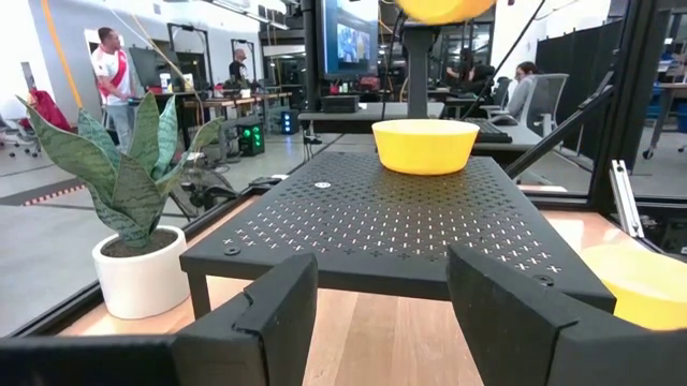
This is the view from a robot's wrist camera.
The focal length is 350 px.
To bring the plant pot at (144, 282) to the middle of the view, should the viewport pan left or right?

Left.

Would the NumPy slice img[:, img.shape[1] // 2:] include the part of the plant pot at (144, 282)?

No.

